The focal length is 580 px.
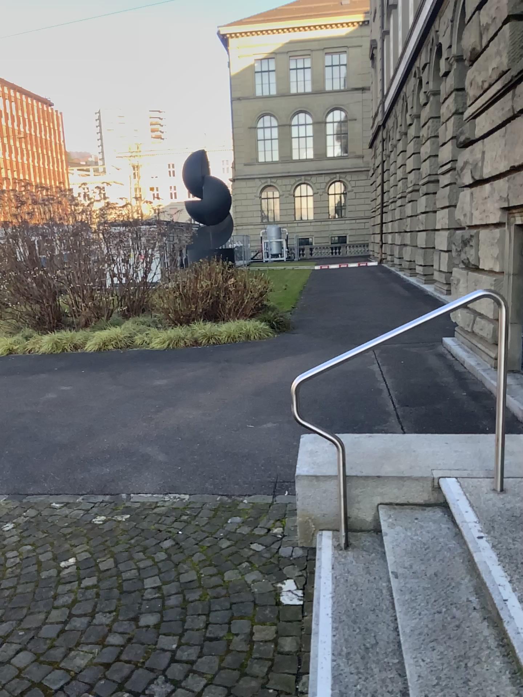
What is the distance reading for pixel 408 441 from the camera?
10.9ft

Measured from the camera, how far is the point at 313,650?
7.24 ft

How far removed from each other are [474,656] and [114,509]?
2.44 meters

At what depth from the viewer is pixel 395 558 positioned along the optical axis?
97.5 inches

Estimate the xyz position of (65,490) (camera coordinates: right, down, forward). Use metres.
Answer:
(-1.37, 1.05, 4.07)

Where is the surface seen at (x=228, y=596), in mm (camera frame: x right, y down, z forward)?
(-148, 1199, 2713)

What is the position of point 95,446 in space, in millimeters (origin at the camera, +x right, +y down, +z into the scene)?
(-1363, 874, 4777)

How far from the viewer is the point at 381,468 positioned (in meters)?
3.12

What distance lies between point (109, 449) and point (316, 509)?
2224 millimetres

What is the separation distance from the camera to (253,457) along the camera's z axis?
175 inches

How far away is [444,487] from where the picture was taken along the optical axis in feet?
8.74

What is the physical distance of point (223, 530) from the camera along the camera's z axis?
3316 mm

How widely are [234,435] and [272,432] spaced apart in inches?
12.8

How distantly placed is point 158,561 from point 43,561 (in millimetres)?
624

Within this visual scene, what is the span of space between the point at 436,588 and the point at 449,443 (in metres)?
1.16

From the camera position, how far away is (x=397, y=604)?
2.19 meters

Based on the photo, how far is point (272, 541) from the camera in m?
3.14
